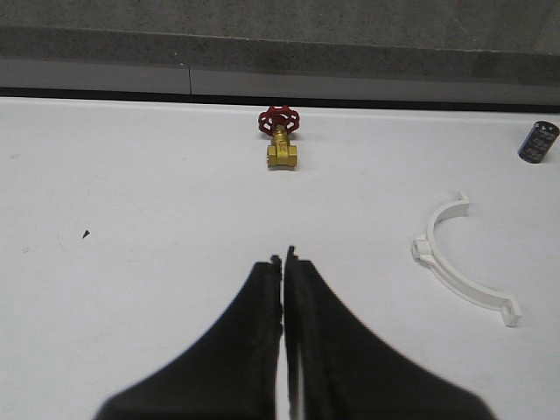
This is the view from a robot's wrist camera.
Estimate the distance from the camera to the spot at (x=94, y=316). 0.357 m
What depth does the camera see the spot at (x=337, y=328) at? 0.084 m
Which one is more in the foreground, the spot at (x=337, y=248) or the spot at (x=313, y=378)? The spot at (x=313, y=378)
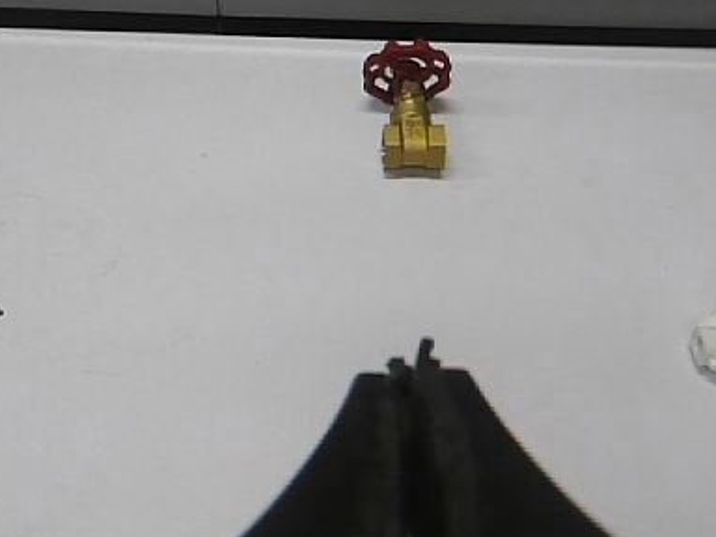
Estimate the distance from the camera to the spot at (x=381, y=81). 0.533 m
What depth does the camera see the spot at (x=465, y=17) at? 0.587 m
Which one is more in the foreground, the spot at (x=371, y=463) or the spot at (x=127, y=30)? The spot at (x=371, y=463)
